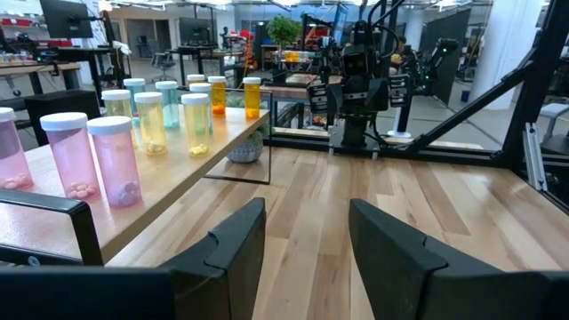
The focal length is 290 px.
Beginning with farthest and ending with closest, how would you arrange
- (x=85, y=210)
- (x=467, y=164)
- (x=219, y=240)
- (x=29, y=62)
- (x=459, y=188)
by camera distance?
(x=29, y=62)
(x=467, y=164)
(x=459, y=188)
(x=85, y=210)
(x=219, y=240)

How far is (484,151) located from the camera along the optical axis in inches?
27.95

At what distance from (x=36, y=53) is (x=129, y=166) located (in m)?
3.999

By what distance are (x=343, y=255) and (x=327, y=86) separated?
1.071 ft

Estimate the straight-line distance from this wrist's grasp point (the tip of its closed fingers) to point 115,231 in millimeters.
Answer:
139

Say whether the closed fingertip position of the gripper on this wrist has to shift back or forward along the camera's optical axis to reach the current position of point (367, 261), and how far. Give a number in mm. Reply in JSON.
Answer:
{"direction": "back", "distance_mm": 21}

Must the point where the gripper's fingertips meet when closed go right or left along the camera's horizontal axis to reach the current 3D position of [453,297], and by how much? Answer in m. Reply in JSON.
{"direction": "right", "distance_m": 0.021}

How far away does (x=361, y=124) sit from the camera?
710 mm

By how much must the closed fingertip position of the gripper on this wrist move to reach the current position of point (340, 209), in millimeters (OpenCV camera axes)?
(82, 60, 379)

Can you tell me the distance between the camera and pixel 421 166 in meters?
0.666

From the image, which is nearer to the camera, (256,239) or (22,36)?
(256,239)

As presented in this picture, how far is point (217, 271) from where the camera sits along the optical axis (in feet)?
0.185

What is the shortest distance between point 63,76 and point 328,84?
12.715ft

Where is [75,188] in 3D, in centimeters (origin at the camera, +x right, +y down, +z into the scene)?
(-15.5, 1.9, 20.9)

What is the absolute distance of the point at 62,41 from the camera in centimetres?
355.7

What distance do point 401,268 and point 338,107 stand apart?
50.2 centimetres

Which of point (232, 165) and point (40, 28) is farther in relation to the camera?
point (40, 28)

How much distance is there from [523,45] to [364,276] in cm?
448.8

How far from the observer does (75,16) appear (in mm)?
3510

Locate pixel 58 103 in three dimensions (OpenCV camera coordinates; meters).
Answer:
(-2.188, -0.565, 2.730)

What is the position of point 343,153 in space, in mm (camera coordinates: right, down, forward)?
(144, -23, 728)

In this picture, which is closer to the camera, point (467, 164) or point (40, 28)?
point (467, 164)

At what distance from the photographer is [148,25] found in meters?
4.512

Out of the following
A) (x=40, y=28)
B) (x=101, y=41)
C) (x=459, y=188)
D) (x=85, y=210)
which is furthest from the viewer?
(x=101, y=41)

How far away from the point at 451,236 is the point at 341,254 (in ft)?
0.583

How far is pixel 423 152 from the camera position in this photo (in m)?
0.703

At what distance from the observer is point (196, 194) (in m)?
0.527
